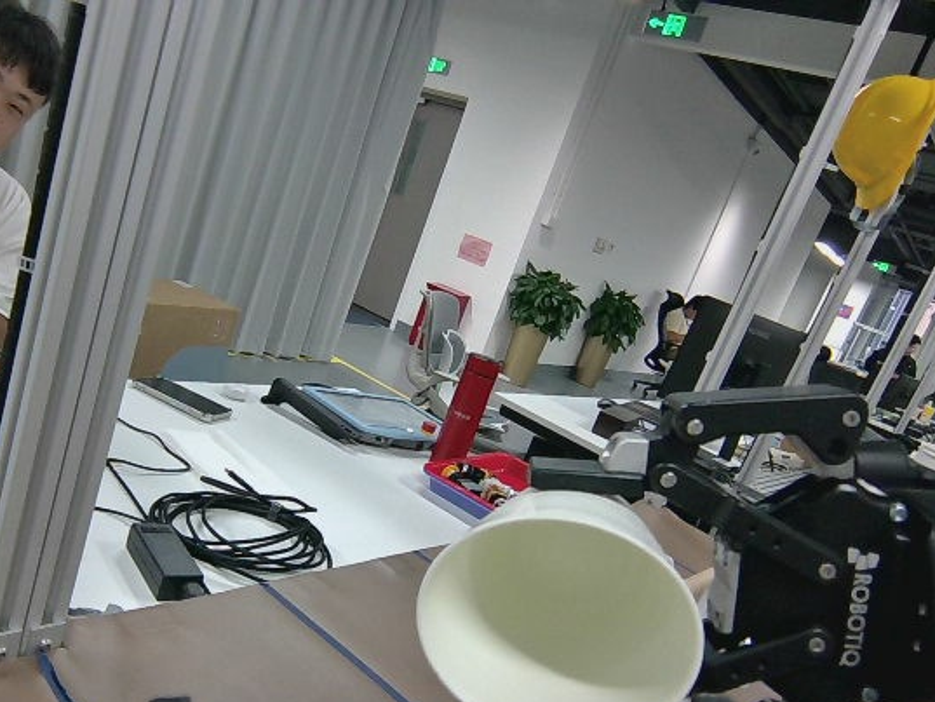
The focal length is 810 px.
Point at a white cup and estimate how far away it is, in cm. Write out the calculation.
Pixel: (558, 617)
Edges: (462, 699), (662, 553)
Span in pixels = √((662 − 462)² + (699 − 553)²) = 248 px
Physical span ≈ 9.3 cm
Distance from the camera = focal length × physical span ÷ span in pixels = 810 × 9.3 ÷ 248 = 30.4 cm
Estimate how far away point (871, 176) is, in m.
1.68
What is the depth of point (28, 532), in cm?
50.7
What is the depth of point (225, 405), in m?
1.43
